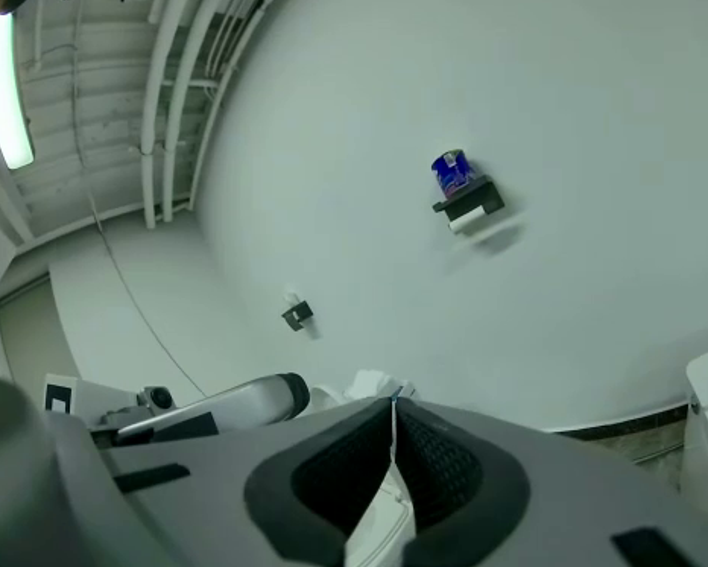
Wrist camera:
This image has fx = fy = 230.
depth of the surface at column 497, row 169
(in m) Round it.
0.52 metres.
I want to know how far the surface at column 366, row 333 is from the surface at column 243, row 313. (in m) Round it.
1.55 metres.
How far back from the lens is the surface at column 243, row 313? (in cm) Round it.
217 centimetres.
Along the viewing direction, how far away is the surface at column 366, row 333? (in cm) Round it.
112 centimetres.
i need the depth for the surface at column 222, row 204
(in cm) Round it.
168 centimetres.
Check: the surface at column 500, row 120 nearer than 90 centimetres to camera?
Yes.
